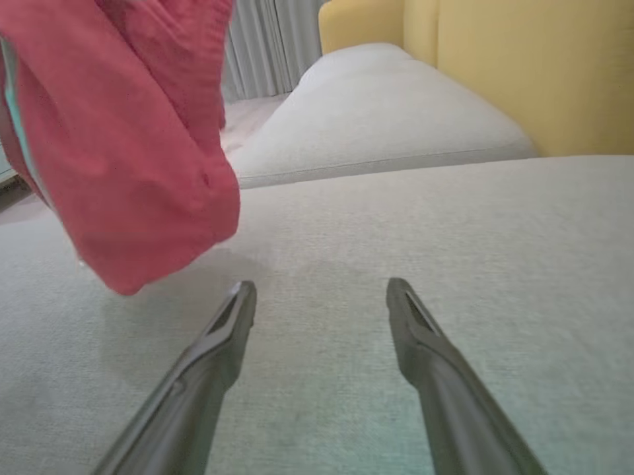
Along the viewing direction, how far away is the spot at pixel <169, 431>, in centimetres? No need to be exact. About 6 cm.
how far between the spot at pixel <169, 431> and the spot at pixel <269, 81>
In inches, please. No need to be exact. About 152 in apart.
